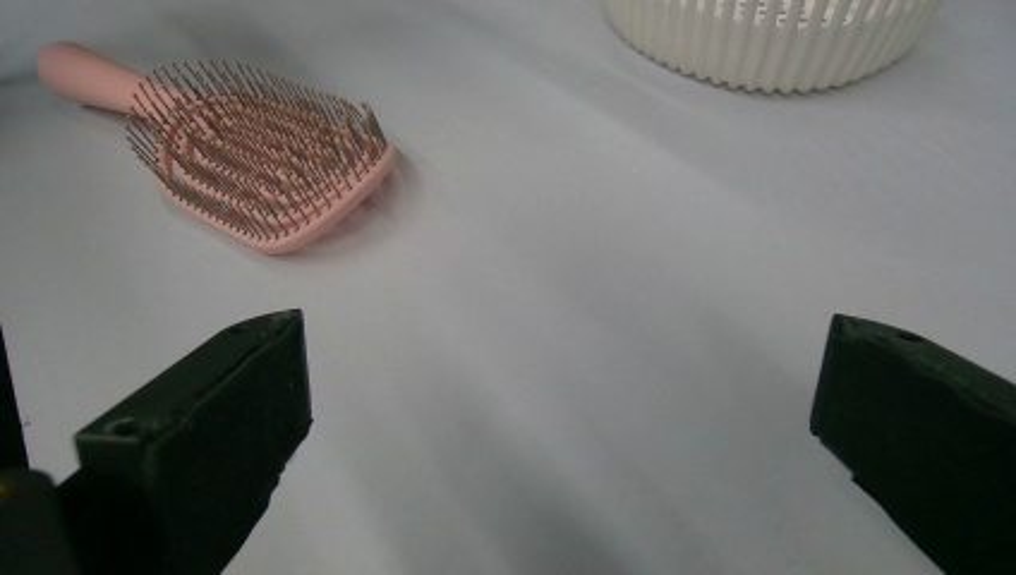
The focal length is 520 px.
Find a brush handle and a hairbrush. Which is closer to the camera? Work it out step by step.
Brush handle: at (89, 77), depth ~ 25.8 cm
Hairbrush: at (267, 154), depth ~ 22.4 cm
Depths: 22.4 < 25.8
Closer to the camera: hairbrush
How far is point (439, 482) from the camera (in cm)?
14.5
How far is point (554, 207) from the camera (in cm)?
20.1
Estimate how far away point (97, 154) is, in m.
0.263
